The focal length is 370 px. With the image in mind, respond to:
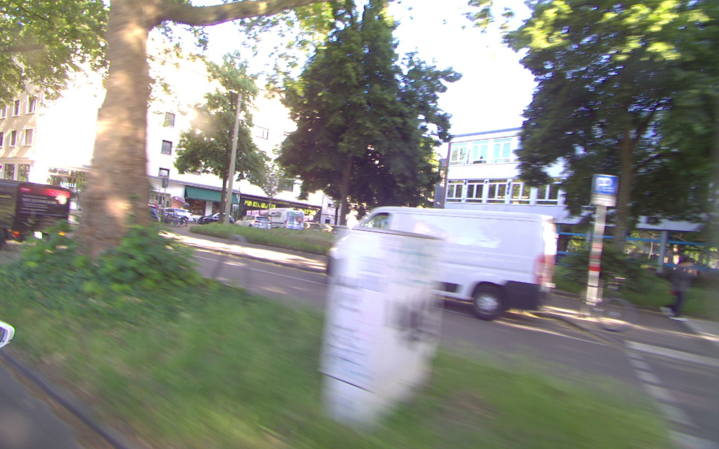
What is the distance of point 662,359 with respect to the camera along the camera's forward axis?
6.02 meters

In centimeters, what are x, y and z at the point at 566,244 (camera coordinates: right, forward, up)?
(2157, 3882, -102)

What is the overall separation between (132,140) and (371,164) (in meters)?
14.3

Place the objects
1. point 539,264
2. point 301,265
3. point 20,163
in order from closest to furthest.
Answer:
point 539,264
point 301,265
point 20,163

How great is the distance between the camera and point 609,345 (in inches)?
259

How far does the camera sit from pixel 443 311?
786 centimetres

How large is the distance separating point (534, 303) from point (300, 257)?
10319 mm

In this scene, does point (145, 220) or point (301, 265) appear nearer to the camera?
point (145, 220)

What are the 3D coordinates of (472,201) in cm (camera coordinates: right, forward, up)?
(1244, 4133, 358)

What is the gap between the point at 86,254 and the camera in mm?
5043

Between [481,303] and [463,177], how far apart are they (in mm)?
31895

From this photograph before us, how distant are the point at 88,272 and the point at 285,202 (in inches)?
1814

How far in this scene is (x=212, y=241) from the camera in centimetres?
1865

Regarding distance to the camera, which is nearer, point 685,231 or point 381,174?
point 381,174

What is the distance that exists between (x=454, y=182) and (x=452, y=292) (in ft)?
108

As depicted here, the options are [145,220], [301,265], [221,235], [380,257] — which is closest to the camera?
[380,257]

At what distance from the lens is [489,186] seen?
35595 mm

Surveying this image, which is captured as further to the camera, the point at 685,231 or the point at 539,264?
the point at 685,231

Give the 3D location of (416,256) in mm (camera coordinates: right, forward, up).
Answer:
(449, 2973, -166)

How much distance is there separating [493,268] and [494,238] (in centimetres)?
57

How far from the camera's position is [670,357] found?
616 centimetres

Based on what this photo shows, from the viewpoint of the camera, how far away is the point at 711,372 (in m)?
5.60

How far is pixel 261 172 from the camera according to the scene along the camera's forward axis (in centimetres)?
2515
